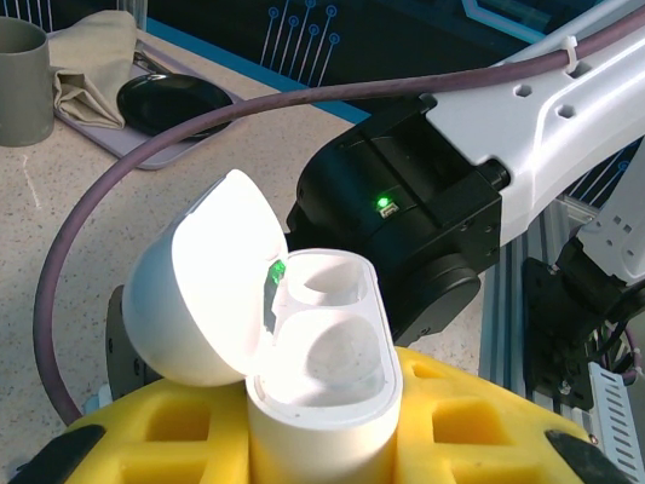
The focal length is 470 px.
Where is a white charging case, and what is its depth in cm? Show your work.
Pixel: (214, 311)
Opposite edges: (177, 218), (390, 467)
Span in pixels = √((390 − 177)² + (467 − 218)²) = 328 px
Actual span ≈ 4.6 cm
Depth = focal length × actual span / span in pixels = 470 × 4.6 / 328 = 6.6 cm
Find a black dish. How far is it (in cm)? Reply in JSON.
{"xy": [155, 103], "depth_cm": 62.1}
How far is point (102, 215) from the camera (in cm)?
48.4
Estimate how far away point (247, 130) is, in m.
0.667
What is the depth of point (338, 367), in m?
0.069
